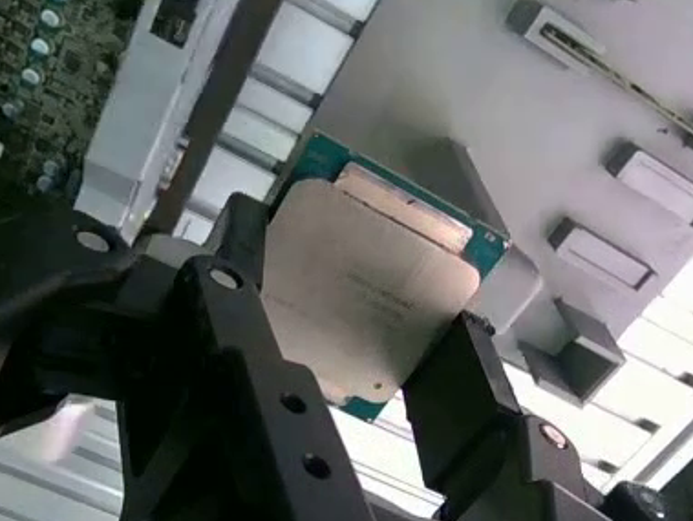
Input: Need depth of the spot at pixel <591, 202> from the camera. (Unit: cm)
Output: 39.3 cm
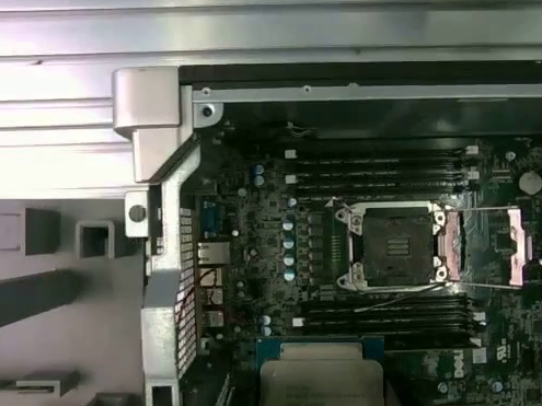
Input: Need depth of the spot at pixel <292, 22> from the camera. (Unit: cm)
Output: 39.3 cm
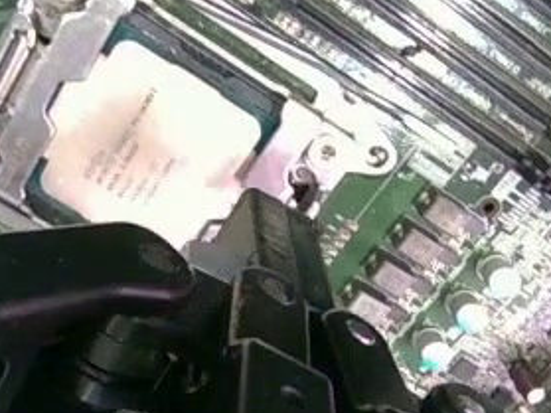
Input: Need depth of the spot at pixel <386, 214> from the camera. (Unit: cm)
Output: 20.2 cm
